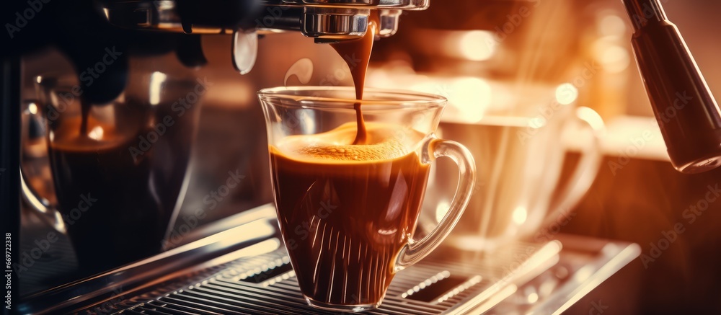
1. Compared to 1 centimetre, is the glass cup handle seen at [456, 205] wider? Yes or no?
yes
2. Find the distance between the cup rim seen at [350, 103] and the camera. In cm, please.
It's 45.7 centimetres away.
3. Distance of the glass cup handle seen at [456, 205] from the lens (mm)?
The camera is 482 millimetres from the glass cup handle seen at [456, 205].
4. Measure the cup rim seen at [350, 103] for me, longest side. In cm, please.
Roughly 7.9 centimetres at its longest.
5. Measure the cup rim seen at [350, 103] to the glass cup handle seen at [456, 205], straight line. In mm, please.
Looks like 67 millimetres.
